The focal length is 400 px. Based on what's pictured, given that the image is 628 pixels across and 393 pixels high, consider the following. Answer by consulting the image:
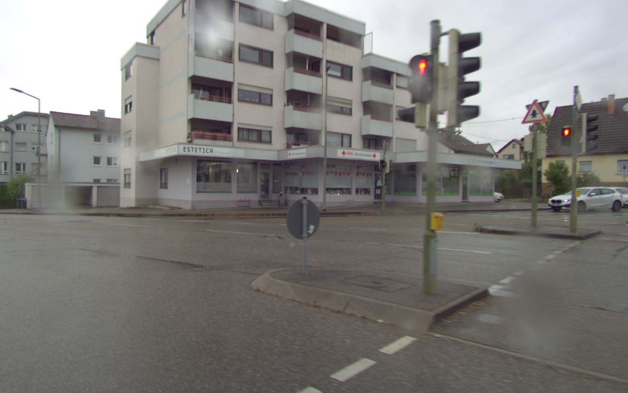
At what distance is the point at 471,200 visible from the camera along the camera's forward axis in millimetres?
33644

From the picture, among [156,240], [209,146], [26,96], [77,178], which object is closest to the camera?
[156,240]

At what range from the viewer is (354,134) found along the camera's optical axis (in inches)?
1318

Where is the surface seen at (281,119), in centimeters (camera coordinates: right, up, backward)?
(-245, 563, -2996)

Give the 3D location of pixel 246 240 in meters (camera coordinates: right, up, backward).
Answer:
(-1.89, -1.19, -11.08)

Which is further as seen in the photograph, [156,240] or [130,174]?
[130,174]

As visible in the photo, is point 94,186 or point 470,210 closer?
point 470,210

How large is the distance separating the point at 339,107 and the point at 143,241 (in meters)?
24.4

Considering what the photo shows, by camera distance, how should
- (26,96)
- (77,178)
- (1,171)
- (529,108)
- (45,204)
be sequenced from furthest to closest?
(1,171) > (77,178) > (45,204) > (26,96) > (529,108)

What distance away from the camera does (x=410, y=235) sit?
12428 millimetres

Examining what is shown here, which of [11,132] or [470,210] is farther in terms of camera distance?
[11,132]

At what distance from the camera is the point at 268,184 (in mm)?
30021

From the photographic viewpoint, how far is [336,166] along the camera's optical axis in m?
27.7

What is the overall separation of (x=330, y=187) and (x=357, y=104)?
9.54 m

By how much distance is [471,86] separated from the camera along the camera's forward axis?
14.8 feet

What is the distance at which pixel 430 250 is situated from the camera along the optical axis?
30.8ft

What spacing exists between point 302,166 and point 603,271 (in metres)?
22.3

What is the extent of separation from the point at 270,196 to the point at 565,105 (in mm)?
36974

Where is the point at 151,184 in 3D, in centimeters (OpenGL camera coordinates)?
(-1293, 88, -3090)

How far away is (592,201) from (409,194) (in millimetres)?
10779

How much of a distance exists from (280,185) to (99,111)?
32.0m

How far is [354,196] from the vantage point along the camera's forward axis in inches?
1130

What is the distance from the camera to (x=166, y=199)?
97.0 feet
